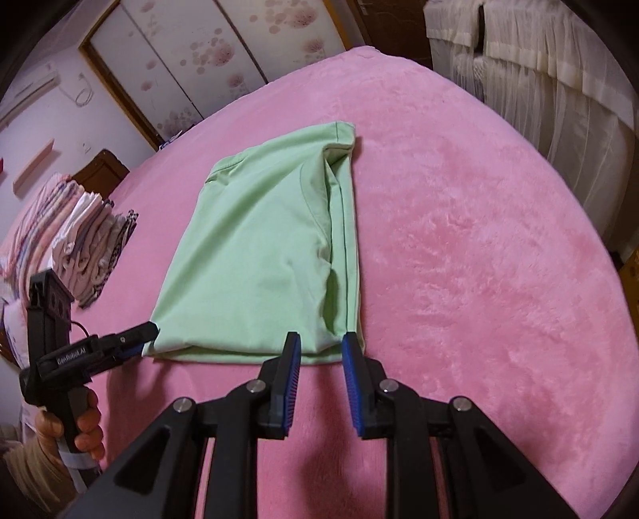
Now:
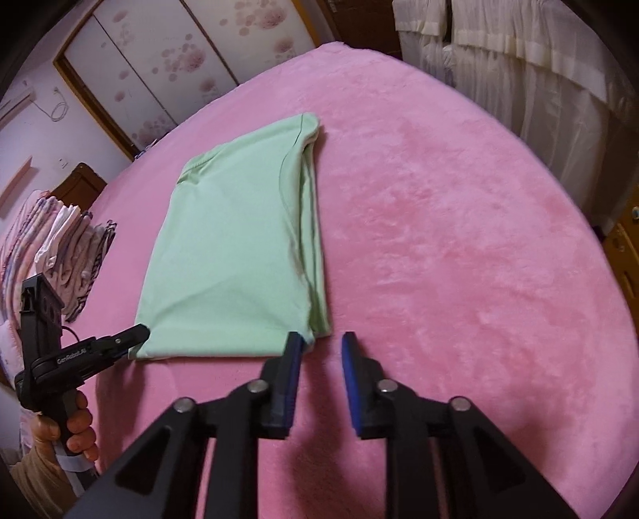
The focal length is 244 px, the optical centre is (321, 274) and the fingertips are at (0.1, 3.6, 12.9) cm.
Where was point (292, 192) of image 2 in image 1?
[323, 202]
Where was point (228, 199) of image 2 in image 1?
[261, 205]
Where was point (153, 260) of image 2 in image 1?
[176, 257]
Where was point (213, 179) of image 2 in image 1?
[242, 182]
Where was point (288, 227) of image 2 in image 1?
[318, 238]
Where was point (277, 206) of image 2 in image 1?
[308, 216]
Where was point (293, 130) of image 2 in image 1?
[329, 140]
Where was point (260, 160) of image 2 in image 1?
[291, 167]
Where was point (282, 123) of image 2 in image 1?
[316, 130]
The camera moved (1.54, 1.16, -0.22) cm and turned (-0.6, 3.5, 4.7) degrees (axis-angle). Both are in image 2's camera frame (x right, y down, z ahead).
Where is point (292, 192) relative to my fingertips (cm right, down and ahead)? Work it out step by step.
Same point in image 1: (323, 202)
Lens distortion: too large to triangulate
Depth by eye: about 18.9 cm
Right of the camera: about -2.3 cm
Down from the camera: about -6.7 cm
Offset = (right, down, depth) - fingertips = (-2.3, -6.7, 18.9) - (0.1, 3.6, 12.9) = (-2.4, -10.3, 6.0) cm
Would the fingertips close on that exact spot? no
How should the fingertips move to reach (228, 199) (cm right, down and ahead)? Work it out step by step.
Same point in image 1: (261, 205)
Lens distortion: too large to triangulate
Depth by eye: about 23.4 cm
Right of the camera: about -9.7 cm
Down from the camera: about -8.0 cm
Offset = (right, down, depth) - fingertips = (-9.7, -8.0, 23.4) - (0.1, 3.6, 12.9) = (-9.8, -11.6, 10.5) cm
Would the fingertips close on that exact spot? no
